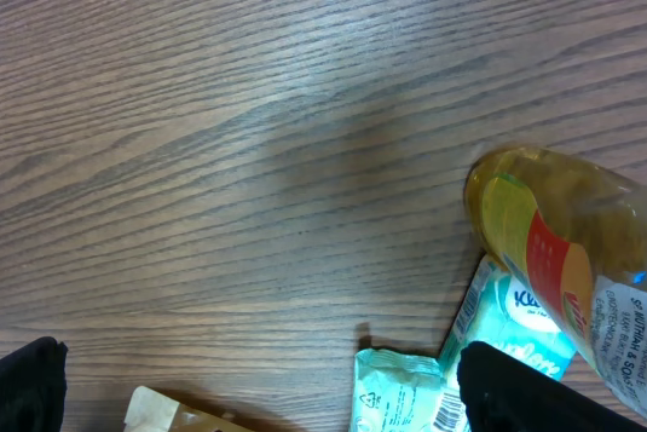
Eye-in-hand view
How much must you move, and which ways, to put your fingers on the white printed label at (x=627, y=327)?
Right 8.1 centimeters / up 1.2 centimeters / back 0.1 centimeters.
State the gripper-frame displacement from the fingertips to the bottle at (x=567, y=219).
Right 8.8 centimeters / up 2.2 centimeters / forward 3.3 centimeters.
